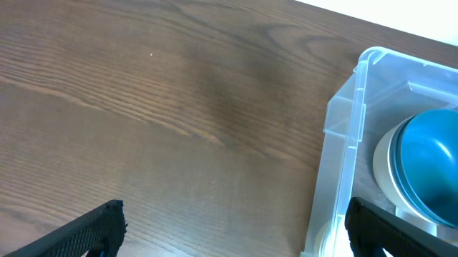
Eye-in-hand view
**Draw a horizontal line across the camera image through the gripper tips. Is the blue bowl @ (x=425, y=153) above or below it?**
above

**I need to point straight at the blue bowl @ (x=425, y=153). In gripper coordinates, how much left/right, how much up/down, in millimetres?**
right: 322 mm and down: 132 mm

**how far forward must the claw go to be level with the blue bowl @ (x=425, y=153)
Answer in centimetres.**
approx. 25.4 cm

